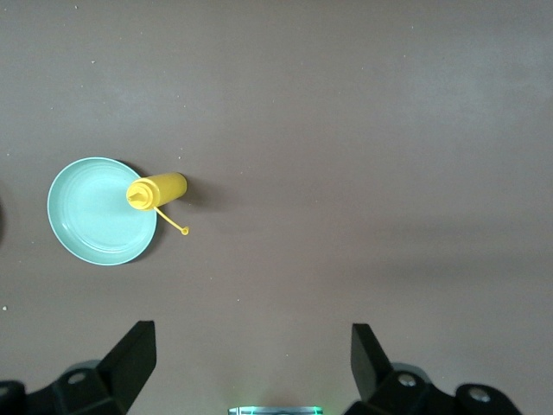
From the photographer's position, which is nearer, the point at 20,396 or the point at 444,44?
the point at 20,396

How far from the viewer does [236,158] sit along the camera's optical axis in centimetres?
59.6

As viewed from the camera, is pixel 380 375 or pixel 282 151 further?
pixel 282 151

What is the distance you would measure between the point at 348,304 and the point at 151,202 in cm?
41.0

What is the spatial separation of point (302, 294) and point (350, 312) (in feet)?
0.329

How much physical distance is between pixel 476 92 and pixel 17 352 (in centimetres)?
101.2

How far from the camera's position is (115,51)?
56.7 centimetres

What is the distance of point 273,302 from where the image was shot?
64.8 cm

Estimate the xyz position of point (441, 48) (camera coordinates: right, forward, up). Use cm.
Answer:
(27.3, 55.8, 26.9)

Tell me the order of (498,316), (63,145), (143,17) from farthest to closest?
(498,316) > (63,145) > (143,17)

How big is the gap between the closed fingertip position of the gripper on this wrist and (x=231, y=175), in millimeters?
461

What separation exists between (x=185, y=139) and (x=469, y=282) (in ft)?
1.943

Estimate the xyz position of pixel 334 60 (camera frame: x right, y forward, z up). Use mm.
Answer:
(95, 564, 252)

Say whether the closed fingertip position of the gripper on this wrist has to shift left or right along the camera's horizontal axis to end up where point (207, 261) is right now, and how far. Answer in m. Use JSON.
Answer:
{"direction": "left", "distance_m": 0.124}

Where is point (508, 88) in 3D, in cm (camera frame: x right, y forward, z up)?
(39.3, 56.7, 20.6)

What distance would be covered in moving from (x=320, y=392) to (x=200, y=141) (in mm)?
553

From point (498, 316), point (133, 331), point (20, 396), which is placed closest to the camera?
point (20, 396)

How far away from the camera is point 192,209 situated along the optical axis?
0.616 meters

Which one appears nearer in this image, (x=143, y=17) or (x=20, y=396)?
(x=20, y=396)

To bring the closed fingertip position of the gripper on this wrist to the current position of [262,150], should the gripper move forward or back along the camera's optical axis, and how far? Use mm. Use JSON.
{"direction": "forward", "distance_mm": 430}

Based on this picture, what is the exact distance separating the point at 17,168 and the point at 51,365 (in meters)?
0.406

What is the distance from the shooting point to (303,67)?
1.859 ft

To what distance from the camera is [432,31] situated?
1.814 feet

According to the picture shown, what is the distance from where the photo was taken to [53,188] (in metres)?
0.588

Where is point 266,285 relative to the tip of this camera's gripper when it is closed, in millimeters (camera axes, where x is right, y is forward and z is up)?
(-13, 478, -87)

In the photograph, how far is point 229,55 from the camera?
565mm

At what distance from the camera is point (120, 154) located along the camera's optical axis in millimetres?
600
